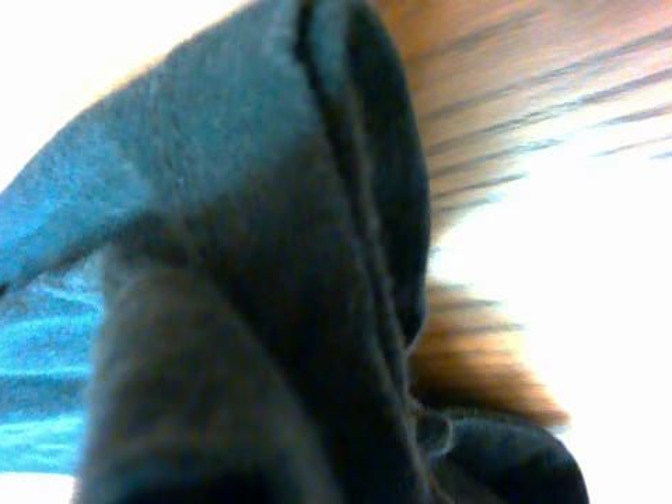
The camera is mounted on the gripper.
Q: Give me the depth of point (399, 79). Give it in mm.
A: It's 69 millimeters away.
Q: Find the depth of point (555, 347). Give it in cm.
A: It's roughly 10.8 centimeters from the lens.
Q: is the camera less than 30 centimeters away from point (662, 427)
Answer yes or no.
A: Yes.
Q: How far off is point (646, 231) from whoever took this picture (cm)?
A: I'd say 8.0 centimeters.
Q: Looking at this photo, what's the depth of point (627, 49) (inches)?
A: 2.4 inches.
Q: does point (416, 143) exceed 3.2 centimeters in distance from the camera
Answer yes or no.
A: Yes.
